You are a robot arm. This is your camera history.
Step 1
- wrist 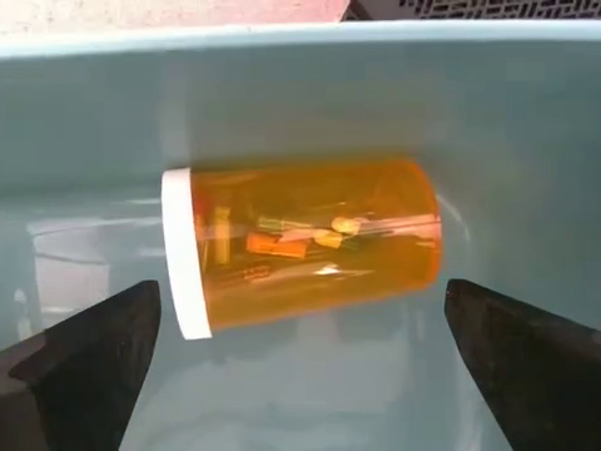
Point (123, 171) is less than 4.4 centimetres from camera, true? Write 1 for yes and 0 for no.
0
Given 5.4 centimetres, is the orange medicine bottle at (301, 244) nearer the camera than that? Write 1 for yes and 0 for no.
0
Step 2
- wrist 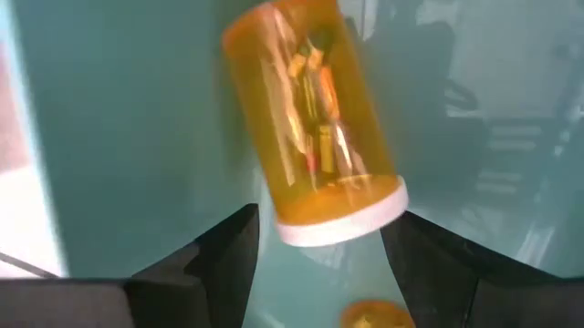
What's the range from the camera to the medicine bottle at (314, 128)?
It's roughly 8.8 centimetres from the lens.
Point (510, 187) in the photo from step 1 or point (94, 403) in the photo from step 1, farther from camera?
point (510, 187) in the photo from step 1
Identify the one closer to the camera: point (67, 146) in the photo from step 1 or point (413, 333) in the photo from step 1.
Point (67, 146) in the photo from step 1, by the look of it.
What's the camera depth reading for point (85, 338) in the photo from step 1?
Depth: 7.0 centimetres.
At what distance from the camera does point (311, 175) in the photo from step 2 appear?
Around 8.9 centimetres.
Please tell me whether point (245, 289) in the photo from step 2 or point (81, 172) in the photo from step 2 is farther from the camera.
Point (245, 289) in the photo from step 2 is further away.
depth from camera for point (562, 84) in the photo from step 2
The camera is 8.8 centimetres from point (562, 84) in the photo from step 2.
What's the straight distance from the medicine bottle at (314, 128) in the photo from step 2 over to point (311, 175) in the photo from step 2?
Looks like 1.4 centimetres.
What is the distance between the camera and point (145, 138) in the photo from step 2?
I'd estimate 7.6 centimetres.
